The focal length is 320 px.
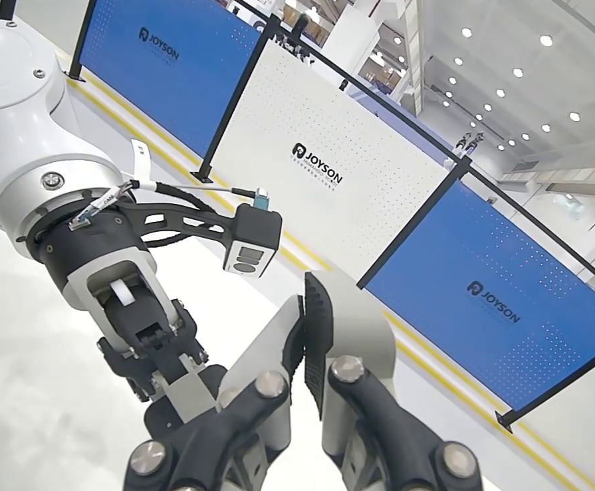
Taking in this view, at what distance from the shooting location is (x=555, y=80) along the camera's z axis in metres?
3.97

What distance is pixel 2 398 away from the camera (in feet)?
0.92

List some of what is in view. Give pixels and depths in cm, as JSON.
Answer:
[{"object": "high ceiling", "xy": [498, 2], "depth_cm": 367.5}]

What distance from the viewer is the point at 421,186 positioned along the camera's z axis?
144.6 centimetres

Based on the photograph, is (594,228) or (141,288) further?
(594,228)

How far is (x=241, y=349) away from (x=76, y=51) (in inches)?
79.17

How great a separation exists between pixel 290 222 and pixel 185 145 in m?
0.67

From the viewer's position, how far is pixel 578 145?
4.57 m

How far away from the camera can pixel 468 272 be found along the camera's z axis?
1463 mm

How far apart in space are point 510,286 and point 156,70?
197.8 centimetres

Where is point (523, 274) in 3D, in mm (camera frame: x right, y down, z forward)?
(1023, 130, 1408)

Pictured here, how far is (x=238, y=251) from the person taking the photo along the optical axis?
24.5cm

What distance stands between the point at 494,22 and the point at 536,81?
38.70 inches

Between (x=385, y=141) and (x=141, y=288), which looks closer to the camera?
(x=141, y=288)

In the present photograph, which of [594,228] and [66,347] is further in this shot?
[594,228]

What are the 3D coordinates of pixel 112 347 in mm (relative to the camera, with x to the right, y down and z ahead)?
(-109, 60, 192)

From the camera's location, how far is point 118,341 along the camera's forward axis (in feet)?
0.62

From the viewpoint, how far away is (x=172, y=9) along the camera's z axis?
1.59 meters
